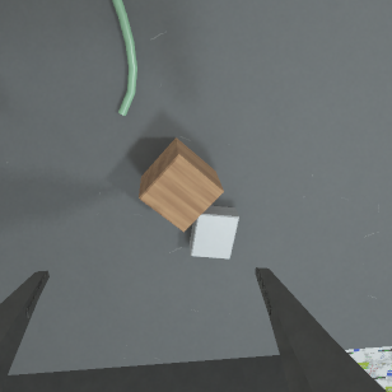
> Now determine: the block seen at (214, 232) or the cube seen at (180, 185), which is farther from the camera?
block
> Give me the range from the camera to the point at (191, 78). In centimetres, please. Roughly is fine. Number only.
25
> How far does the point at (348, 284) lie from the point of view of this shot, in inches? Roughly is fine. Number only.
14
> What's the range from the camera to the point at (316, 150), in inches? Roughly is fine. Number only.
11
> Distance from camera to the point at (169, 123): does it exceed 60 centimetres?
no
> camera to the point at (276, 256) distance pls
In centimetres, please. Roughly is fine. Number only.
33
